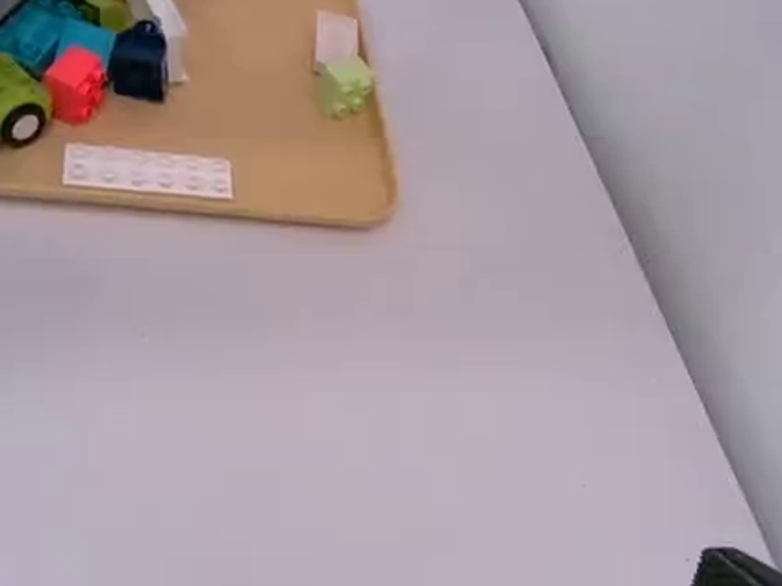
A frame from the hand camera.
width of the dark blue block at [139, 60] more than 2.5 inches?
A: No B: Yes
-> A
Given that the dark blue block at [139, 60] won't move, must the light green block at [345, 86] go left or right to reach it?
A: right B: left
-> B
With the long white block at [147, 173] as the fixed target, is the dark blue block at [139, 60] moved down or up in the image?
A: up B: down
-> B
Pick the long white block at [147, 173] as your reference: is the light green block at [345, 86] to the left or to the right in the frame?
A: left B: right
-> B
